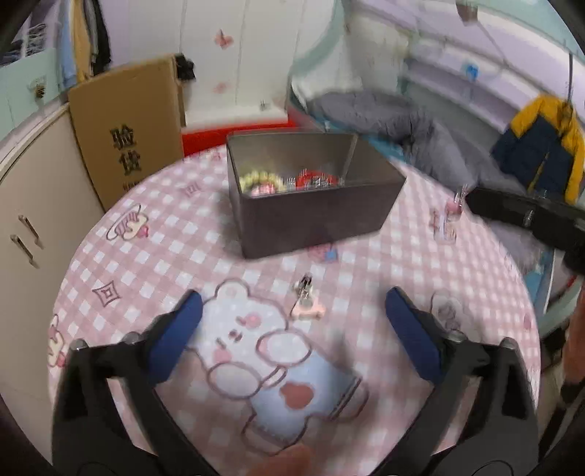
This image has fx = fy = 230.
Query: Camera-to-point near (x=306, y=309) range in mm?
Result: 159 millimeters.
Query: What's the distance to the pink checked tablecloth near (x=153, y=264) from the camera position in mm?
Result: 164 millimeters.
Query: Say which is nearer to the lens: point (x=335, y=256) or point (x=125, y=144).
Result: Point (x=335, y=256).
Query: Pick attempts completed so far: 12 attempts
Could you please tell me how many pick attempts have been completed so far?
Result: So far, 12 attempts have been completed.
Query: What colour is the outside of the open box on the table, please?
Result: The outside of the open box is dark grey-brown.
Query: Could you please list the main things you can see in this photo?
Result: Table, open box, cardboard, small trinket, gripper fingers
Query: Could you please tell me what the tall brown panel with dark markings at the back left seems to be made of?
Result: Cardboard
